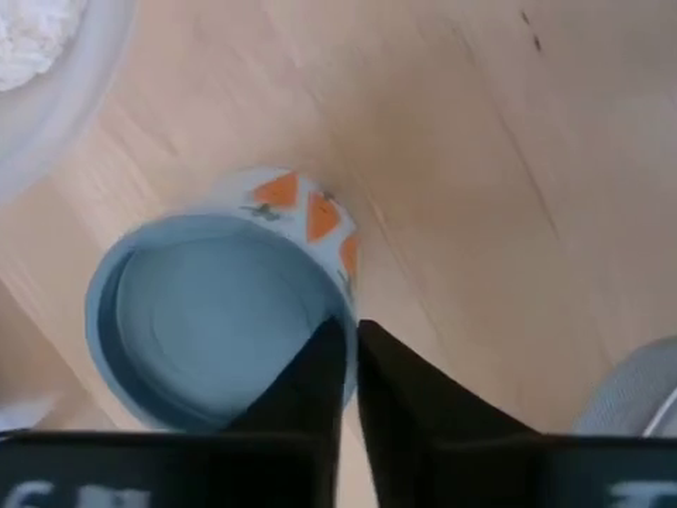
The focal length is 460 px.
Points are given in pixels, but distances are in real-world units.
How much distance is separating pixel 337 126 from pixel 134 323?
8.0cm

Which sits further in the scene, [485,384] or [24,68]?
[485,384]

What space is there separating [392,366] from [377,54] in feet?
0.30

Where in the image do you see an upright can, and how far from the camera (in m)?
[216,318], 0.112 m

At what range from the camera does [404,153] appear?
0.14m

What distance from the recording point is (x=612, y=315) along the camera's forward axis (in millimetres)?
152

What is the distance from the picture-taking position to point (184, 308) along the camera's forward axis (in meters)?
0.11

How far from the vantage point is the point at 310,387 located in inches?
2.79

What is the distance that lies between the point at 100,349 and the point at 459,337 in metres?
0.11

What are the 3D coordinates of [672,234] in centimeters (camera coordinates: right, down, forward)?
(9.8, -0.6, 14.2)

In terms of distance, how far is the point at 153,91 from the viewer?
0.14 m

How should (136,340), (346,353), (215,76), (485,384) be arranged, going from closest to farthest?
(346,353) → (136,340) → (215,76) → (485,384)

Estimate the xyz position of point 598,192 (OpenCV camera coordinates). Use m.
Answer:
(0.076, -0.018, 0.139)

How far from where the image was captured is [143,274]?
109 millimetres

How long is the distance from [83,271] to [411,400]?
14.1 centimetres

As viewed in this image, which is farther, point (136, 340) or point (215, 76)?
point (215, 76)

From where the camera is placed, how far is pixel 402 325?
0.521 feet

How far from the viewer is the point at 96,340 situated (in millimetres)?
105
